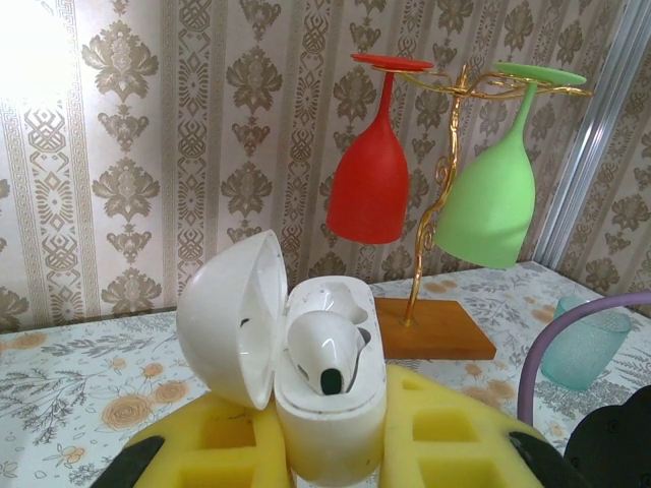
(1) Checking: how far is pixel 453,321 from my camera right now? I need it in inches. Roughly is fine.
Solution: It's about 22in away.
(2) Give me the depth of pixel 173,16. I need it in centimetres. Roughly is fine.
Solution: It's 41cm away.
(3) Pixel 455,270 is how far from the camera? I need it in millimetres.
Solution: About 796mm from the camera.
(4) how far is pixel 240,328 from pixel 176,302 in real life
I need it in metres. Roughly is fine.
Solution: Roughly 0.51m.
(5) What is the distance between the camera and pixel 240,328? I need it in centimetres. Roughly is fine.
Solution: Approximately 7cm.
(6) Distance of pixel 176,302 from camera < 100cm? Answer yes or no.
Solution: yes
